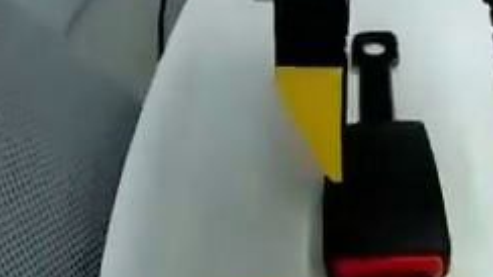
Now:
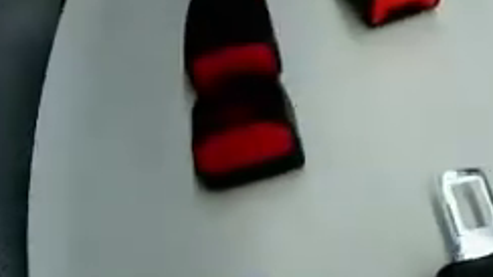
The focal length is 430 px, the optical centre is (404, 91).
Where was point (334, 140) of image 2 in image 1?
out of view
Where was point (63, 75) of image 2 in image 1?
[147, 182]
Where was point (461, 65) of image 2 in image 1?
out of view
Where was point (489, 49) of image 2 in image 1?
out of view
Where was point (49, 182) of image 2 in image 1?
out of view
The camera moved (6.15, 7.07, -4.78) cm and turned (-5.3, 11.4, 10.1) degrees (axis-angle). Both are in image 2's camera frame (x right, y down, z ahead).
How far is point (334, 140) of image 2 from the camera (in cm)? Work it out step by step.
In image 1: out of view, so can't triangulate
Estimated depth: about 21.4 cm
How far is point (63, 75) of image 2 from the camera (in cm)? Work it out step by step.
In image 1: (147, 182)
Lens distortion: too large to triangulate
Estimated depth: about 22.3 cm
